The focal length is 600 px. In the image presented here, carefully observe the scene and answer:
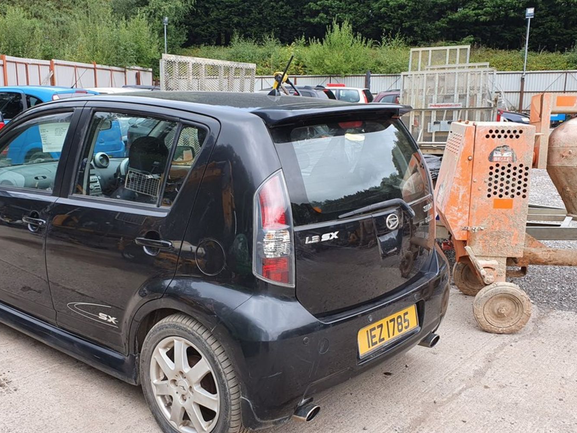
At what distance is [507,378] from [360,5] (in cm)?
4989

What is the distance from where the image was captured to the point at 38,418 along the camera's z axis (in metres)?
3.11

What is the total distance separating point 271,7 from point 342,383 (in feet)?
176

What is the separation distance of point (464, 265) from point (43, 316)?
11.8 feet

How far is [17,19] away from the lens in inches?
1251

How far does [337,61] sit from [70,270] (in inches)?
1467

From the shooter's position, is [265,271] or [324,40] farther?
[324,40]

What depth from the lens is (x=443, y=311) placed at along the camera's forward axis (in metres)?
3.59

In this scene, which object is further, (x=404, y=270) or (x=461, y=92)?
(x=461, y=92)

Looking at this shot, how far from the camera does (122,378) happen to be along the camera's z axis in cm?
315

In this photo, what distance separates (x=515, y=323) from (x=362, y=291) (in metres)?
2.07

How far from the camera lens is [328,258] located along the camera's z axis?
9.07 ft

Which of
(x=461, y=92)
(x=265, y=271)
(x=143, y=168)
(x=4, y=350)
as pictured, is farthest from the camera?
(x=461, y=92)

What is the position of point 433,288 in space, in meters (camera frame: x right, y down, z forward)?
(0.81, 0.41, 3.43)

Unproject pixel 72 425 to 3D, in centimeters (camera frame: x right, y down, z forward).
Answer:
(-115, 111, 306)

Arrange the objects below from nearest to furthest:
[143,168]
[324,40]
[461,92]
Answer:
[143,168] < [461,92] < [324,40]

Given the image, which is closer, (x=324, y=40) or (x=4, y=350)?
(x=4, y=350)

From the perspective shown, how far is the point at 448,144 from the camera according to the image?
5.36 meters

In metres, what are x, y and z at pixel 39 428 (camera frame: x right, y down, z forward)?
(-1.31, 1.12, 3.01)

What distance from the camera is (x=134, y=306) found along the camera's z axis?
2989 mm

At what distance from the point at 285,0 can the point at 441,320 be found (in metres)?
52.3

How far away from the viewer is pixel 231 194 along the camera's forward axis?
2.67 metres

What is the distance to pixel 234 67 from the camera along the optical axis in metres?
18.4
